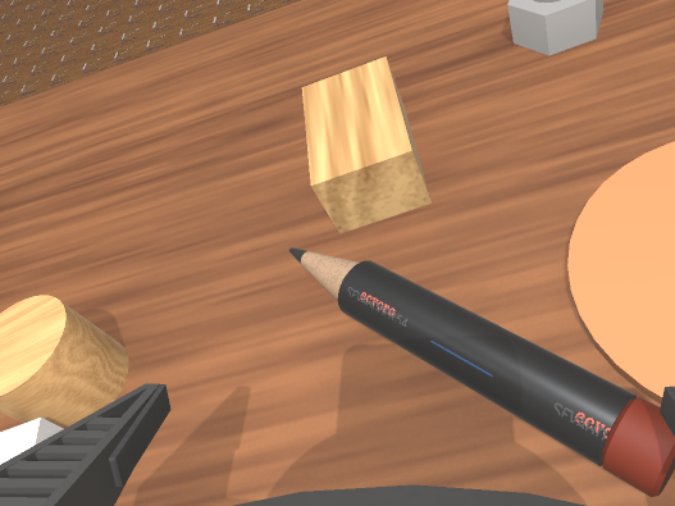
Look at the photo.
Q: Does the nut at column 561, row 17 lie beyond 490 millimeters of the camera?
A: no
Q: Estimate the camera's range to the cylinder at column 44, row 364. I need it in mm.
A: 169 millimeters
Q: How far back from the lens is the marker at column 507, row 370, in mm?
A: 126 millimeters
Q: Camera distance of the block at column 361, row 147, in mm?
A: 182 millimeters
